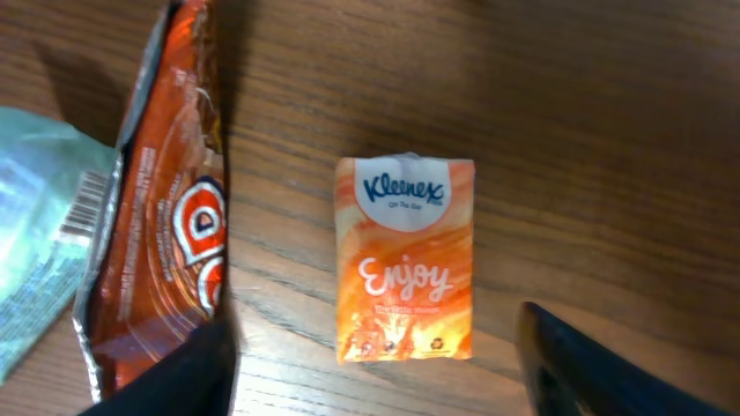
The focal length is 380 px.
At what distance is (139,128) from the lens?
0.382ft

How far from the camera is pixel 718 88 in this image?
0.17 metres

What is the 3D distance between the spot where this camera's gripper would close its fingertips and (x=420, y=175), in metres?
0.05

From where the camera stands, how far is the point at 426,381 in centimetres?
16.4

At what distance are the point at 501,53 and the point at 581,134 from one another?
5.0 centimetres

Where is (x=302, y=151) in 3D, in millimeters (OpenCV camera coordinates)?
(-28, -24, 163)

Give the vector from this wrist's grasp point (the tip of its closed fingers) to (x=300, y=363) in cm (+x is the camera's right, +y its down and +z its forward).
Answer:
(-2.9, 3.4, 6.8)

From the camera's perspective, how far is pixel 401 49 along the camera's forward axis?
0.16 m

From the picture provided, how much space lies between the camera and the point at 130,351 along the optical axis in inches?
4.75

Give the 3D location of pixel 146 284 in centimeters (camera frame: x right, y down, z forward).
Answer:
(-7.6, 2.7, 12.9)

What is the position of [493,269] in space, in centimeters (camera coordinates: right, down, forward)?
(5.6, 2.8, 16.4)

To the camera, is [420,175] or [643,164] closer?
[420,175]

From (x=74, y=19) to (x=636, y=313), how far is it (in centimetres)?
27.8

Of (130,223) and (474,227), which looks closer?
(130,223)

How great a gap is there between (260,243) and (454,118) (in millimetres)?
100

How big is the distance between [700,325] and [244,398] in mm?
205

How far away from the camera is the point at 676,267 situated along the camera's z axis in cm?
16.6

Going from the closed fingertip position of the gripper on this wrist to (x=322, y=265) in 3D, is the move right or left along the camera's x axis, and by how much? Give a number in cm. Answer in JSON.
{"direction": "left", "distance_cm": 1.9}

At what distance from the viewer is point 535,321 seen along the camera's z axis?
8.5cm

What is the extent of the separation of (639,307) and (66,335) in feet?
0.83

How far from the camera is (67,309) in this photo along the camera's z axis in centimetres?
16.0

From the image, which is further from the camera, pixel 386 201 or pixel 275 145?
pixel 275 145

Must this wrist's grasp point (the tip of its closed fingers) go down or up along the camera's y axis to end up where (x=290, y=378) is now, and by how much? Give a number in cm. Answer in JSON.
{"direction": "down", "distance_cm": 4.0}

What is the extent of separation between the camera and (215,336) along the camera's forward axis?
0.09 meters

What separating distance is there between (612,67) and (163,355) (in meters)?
0.21
